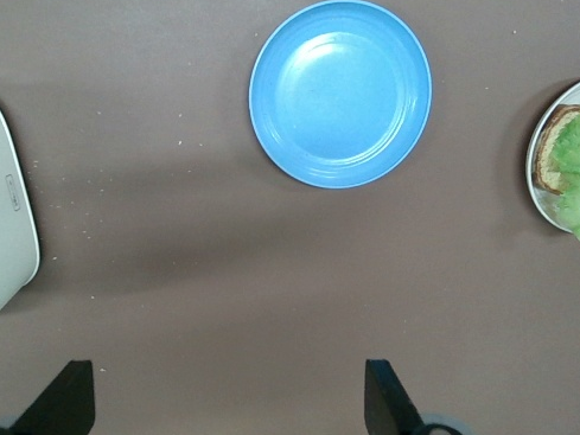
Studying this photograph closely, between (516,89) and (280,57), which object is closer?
(280,57)

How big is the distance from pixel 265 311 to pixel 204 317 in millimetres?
75

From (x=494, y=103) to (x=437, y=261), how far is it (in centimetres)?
20.1

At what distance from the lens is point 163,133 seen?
492 mm

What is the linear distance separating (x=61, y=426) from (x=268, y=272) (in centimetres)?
43.9

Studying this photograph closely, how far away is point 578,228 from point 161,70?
0.50 m

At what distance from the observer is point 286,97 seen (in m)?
0.49

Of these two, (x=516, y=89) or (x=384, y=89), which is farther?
(x=516, y=89)

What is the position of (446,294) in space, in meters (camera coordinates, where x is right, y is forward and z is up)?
(0.200, 0.608, -0.098)

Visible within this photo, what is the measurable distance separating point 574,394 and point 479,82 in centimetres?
47.6

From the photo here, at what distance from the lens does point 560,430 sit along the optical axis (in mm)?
708

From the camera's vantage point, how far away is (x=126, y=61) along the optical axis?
463 mm

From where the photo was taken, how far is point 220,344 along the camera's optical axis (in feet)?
1.91

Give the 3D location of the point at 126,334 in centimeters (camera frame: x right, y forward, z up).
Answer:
(-20.1, 55.8, -14.4)

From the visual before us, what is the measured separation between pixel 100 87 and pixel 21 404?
0.41 metres

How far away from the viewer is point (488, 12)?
0.51m

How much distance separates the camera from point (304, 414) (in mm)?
633

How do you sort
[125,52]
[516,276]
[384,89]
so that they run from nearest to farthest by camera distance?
[125,52]
[384,89]
[516,276]

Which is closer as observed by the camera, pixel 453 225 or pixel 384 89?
pixel 384 89

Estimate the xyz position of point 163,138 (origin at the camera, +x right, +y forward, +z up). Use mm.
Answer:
(-140, 493, 87)

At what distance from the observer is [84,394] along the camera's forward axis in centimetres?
14.2

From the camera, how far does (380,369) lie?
0.14 m

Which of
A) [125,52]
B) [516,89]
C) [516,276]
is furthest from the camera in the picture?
[516,276]
